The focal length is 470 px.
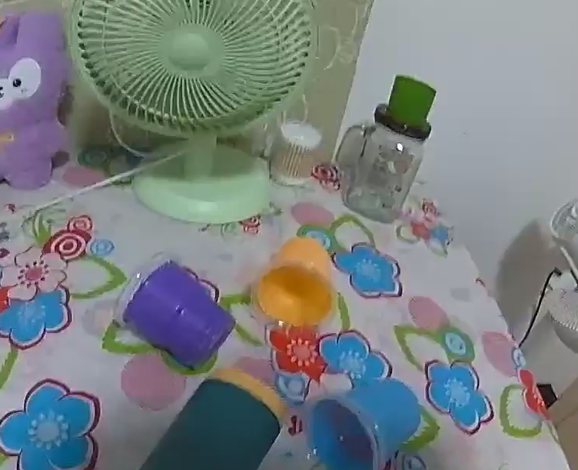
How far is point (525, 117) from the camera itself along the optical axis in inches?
28.71

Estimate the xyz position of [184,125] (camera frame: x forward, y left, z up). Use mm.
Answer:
(441, 96, 107)

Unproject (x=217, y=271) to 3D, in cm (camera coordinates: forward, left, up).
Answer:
(47.6, 7.3, -3.7)

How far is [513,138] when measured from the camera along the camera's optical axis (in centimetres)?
75.3

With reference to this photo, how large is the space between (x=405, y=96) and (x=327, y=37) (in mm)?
145

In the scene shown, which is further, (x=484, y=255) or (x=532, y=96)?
(x=484, y=255)

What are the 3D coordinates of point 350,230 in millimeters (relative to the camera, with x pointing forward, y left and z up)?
(590, -77, 7)

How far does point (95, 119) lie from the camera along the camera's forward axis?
23.68 inches

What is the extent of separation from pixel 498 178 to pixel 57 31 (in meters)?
0.727

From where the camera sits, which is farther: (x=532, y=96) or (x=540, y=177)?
(x=540, y=177)

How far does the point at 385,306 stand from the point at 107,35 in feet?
1.234

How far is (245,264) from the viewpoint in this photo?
1.623 feet

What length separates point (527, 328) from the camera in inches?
32.50

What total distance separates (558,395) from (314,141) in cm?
134.7

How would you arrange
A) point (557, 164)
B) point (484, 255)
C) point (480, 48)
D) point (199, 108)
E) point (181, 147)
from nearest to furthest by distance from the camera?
point (199, 108)
point (181, 147)
point (480, 48)
point (557, 164)
point (484, 255)

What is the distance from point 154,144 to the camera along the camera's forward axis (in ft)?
2.080

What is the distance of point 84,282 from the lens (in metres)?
0.423

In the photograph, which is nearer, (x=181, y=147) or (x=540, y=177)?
(x=181, y=147)

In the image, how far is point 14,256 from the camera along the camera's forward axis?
0.429 m

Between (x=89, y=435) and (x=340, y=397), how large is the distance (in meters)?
0.187

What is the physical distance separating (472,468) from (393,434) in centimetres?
12.2

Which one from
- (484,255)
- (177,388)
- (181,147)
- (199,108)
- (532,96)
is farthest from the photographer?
(484,255)

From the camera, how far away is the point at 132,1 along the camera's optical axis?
1.113 ft
